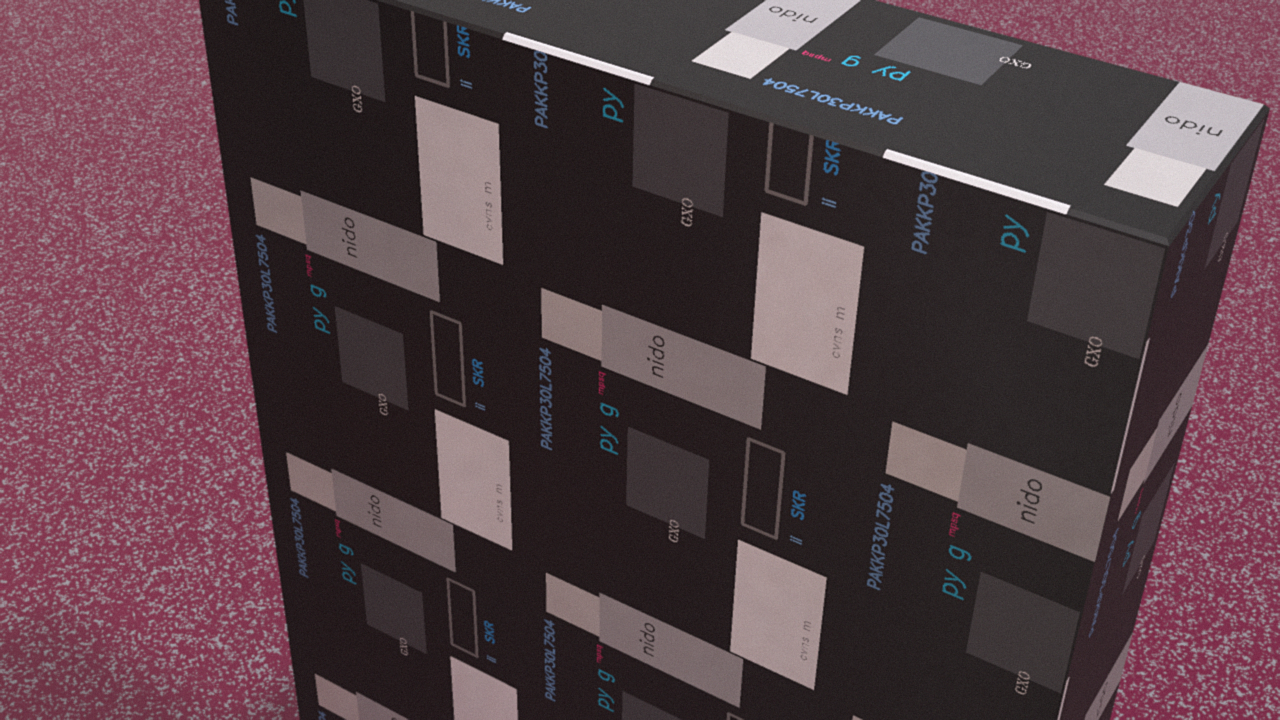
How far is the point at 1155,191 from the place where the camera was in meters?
0.28

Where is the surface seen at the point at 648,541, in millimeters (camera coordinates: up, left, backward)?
(-39, -2, -370)

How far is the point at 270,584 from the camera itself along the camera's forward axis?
600mm

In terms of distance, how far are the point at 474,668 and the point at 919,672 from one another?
0.13 metres

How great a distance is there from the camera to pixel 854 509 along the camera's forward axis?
33.3cm

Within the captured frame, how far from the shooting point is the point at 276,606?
0.59m

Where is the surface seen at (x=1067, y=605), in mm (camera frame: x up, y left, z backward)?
(-45, -78, -316)

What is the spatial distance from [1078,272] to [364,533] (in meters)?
0.21

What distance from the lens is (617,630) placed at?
392 mm

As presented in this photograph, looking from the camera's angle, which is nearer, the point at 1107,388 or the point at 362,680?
the point at 1107,388

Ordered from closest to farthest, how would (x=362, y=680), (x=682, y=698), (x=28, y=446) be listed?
1. (x=682, y=698)
2. (x=362, y=680)
3. (x=28, y=446)

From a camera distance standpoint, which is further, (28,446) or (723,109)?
(28,446)

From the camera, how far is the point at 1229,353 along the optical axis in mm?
722

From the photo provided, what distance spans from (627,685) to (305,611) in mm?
106

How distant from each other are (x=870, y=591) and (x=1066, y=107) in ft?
0.33

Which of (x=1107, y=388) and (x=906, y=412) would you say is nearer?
(x=1107, y=388)

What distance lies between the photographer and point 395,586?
16.99 inches

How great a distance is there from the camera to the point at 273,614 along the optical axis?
1.929 ft

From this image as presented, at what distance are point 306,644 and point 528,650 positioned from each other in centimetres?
8.4

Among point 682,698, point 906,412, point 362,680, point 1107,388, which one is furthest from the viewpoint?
point 362,680

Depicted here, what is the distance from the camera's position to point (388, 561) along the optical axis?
428mm

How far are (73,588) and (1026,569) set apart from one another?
1.270ft

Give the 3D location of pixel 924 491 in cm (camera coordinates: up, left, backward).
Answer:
(-2.4, -5.3, -32.1)
